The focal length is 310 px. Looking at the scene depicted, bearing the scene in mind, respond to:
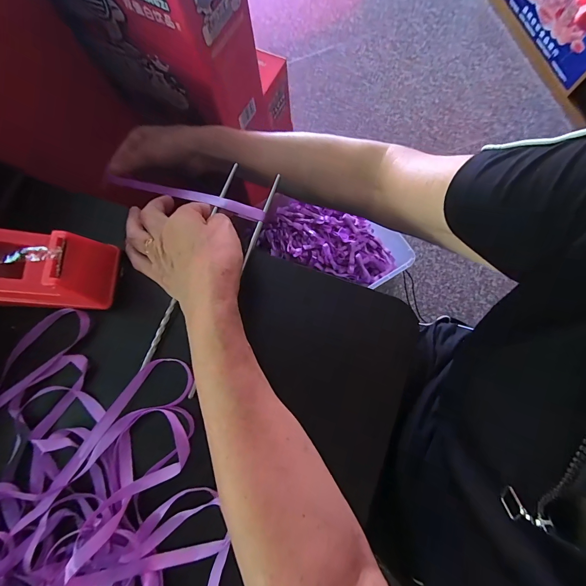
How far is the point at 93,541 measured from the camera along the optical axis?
0.750 ft

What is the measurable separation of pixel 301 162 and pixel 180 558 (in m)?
0.378

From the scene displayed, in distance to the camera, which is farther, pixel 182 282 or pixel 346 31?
pixel 346 31

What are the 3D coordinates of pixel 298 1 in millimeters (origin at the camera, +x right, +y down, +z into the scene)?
(23, -1312, 1402)

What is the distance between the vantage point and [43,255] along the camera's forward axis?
0.236 meters

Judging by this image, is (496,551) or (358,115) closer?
(496,551)

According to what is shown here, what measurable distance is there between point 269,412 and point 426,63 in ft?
5.165

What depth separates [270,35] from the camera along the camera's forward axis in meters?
1.354

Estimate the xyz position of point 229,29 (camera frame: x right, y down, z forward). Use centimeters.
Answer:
(-7.3, -30.1, 35.6)

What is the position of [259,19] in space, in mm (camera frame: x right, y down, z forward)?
(-148, -1201, 1368)

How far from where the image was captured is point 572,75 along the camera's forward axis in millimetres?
1143

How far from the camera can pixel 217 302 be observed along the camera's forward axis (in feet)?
0.718

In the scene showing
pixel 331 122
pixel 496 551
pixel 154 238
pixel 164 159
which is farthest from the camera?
pixel 331 122

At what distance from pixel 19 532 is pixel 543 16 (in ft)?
6.384

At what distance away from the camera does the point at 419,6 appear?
54.16 inches

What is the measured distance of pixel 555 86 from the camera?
1.213 m

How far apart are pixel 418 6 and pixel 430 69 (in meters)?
0.374

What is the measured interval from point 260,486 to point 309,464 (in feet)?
0.127

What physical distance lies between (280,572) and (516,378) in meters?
0.199

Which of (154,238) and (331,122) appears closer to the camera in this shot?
(154,238)

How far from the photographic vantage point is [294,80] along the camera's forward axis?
50.80 inches

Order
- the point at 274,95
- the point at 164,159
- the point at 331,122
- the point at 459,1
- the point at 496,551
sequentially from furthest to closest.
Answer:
the point at 459,1, the point at 331,122, the point at 274,95, the point at 164,159, the point at 496,551

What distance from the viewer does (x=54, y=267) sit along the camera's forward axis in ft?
0.770
